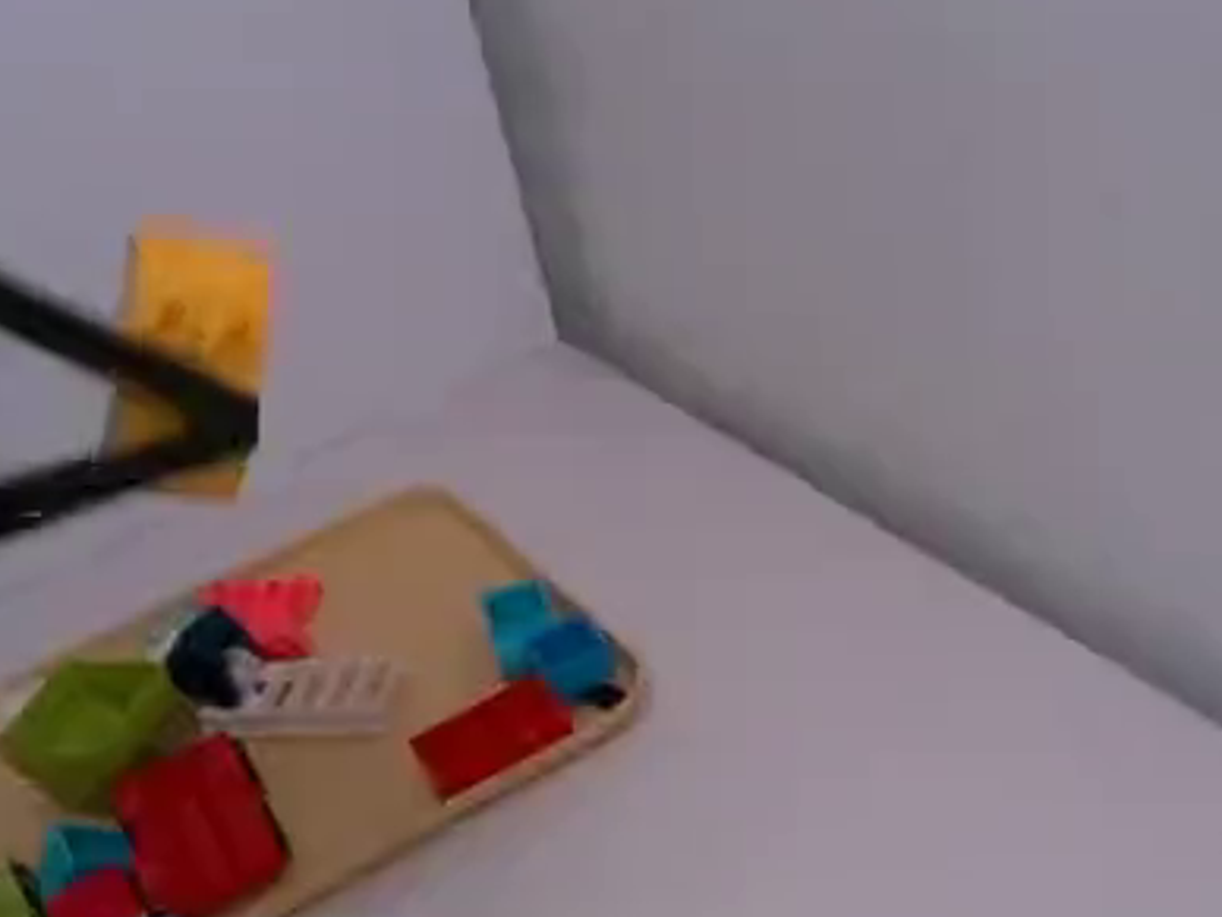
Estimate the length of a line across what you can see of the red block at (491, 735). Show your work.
True span ≈ 6.3 cm
Endpoints: (428, 771), (555, 700)
Span in pixels = sqrt((555 - 428)^2 + (771 - 700)^2) = 145 px
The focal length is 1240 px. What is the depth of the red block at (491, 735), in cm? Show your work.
Depth = focal length * true span / span in pixels = 1240 * 6.3 / 145 = 53.9 cm
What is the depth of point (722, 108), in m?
0.63
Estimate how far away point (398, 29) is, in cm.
75.6
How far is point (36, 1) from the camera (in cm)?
65.9
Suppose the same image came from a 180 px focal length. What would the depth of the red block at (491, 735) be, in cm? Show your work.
Depth = focal length * true span / span in pixels = 180 * 6.3 / 145 = 7.8 cm
